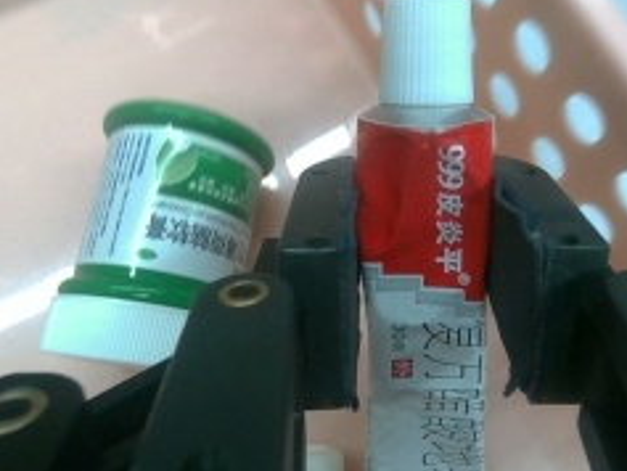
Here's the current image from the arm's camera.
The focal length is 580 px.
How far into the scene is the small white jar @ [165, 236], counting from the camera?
Its depth is about 12.4 cm.
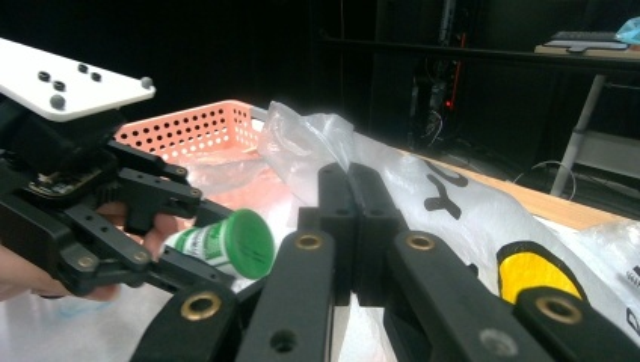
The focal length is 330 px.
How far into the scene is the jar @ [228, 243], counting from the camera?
Its depth is about 16.4 cm.
